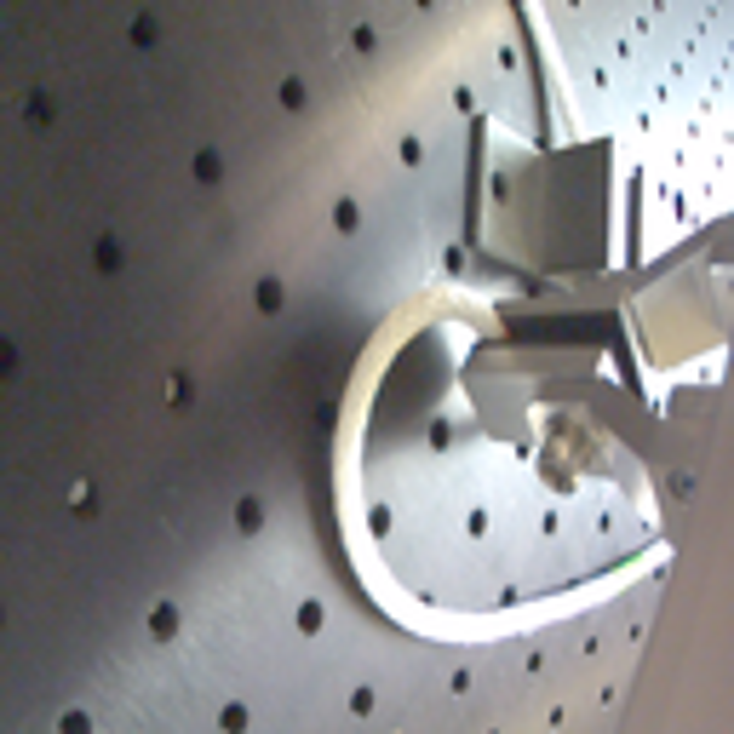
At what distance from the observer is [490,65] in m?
0.17

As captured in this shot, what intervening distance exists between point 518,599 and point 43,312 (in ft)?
0.47

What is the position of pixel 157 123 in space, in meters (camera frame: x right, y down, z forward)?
(-0.040, -0.036, 0.110)

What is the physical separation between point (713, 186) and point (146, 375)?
278mm

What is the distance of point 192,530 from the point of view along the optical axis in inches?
4.52

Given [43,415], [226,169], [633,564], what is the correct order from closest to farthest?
[43,415]
[226,169]
[633,564]

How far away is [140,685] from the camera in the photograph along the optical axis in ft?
0.35

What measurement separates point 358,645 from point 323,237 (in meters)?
0.07

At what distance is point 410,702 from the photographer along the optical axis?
0.486 ft

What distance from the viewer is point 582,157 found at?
0.16 meters

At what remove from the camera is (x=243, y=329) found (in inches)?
4.78

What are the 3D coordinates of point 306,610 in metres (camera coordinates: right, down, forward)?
(-0.013, 0.043, 0.136)

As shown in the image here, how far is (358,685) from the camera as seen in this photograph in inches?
5.45

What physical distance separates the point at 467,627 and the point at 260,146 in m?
0.11

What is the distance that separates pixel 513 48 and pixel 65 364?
0.14 meters

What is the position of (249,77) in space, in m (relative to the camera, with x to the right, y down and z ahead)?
(-0.024, -0.046, 0.121)

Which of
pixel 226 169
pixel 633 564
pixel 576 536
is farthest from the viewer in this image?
pixel 633 564

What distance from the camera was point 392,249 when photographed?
144mm

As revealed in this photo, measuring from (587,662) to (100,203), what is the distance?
19.1 centimetres

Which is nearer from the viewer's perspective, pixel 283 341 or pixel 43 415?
pixel 43 415

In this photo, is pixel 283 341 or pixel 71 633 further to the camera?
pixel 283 341

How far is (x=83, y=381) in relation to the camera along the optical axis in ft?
0.34

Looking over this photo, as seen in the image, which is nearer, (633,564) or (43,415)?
(43,415)
